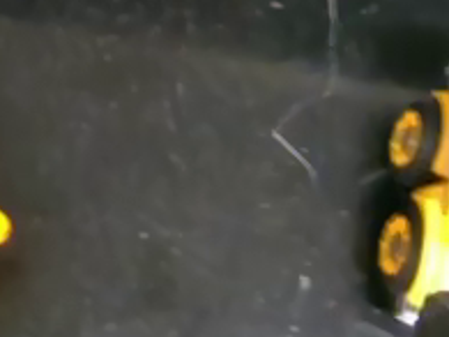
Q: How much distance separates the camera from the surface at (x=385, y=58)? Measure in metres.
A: 0.349m.
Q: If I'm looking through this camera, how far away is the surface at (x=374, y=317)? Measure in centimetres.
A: 31.5cm.
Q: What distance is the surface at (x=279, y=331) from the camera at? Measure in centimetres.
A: 30.5cm.
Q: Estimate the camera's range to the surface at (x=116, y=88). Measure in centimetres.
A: 31.9cm.
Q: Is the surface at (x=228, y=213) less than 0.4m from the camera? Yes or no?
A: Yes.
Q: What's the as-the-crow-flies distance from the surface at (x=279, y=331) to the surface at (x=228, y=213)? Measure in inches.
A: 1.9in.
